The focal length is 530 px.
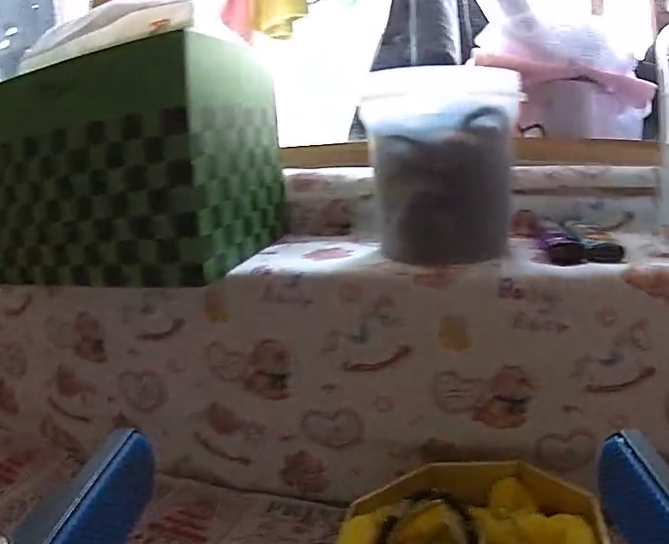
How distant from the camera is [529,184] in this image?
0.346m

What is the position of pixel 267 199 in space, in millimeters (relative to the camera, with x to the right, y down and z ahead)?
(-45, -48, 347)

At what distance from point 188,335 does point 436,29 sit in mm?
488

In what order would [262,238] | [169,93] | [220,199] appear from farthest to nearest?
[262,238] > [220,199] > [169,93]

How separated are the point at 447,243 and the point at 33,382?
1.063 ft

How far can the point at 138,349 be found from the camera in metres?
0.319

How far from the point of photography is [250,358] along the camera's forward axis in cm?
29.6

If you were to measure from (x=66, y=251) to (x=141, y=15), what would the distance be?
0.485ft

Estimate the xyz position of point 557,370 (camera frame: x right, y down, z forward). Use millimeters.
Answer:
(116, 52, 254)

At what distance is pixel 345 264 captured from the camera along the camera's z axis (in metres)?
0.287

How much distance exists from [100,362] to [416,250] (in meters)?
0.223

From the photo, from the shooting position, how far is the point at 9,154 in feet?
0.913

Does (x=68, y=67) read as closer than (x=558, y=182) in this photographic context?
Yes

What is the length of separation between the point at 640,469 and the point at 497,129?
21.5 centimetres

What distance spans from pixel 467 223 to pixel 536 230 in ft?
0.241

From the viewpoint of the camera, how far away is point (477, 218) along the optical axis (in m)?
0.273

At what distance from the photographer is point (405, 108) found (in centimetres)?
26.7

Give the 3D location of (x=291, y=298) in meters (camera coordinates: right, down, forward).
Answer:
(-0.023, 0.014, 0.282)

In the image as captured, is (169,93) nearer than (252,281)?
Yes

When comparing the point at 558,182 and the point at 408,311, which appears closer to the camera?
the point at 408,311

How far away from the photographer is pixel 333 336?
28.1 centimetres

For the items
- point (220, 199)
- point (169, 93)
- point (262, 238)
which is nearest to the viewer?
point (169, 93)

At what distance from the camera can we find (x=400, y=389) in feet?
0.914
